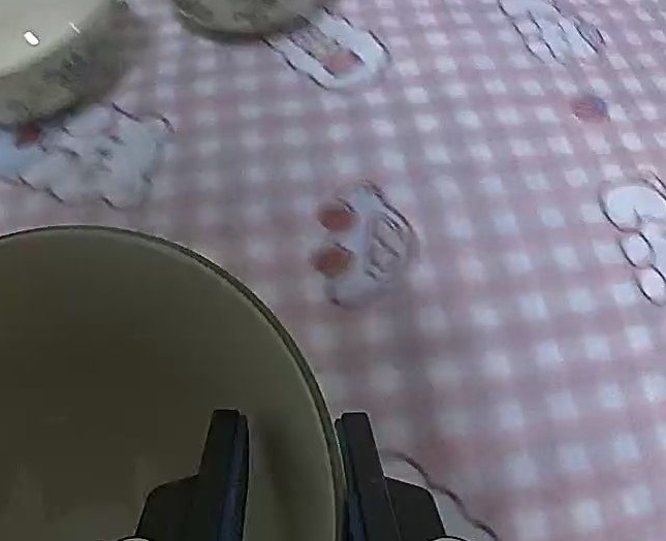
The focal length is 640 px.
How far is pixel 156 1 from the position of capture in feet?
1.365

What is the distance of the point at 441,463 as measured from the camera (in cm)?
24.3

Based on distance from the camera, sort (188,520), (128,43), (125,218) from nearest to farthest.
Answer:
1. (188,520)
2. (125,218)
3. (128,43)

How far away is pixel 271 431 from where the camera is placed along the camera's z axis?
11.2 centimetres

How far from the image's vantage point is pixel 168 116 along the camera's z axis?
13.75 inches

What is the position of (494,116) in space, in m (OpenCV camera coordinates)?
(0.092, -0.087, 0.345)

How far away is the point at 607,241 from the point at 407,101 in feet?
0.446

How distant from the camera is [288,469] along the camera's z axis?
10.7cm

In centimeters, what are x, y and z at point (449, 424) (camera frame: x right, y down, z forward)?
(4.8, 6.3, 25.2)

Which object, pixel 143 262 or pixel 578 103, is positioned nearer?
pixel 143 262

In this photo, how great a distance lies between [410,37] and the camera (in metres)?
0.383

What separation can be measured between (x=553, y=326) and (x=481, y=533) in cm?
9.8

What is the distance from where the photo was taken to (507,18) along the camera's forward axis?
39.7 centimetres

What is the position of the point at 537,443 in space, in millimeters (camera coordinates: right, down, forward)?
(85, 71, 246)

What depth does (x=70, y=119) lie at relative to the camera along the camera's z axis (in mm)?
351

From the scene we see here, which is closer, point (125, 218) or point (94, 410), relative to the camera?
point (94, 410)

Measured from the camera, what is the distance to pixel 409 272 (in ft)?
0.956

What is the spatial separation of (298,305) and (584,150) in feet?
0.601

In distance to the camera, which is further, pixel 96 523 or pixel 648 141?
pixel 648 141

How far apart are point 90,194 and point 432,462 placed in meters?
0.218

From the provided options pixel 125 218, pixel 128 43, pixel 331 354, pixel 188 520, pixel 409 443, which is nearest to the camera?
pixel 188 520

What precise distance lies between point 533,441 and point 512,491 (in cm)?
2.3

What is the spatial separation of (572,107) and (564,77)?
0.088 ft
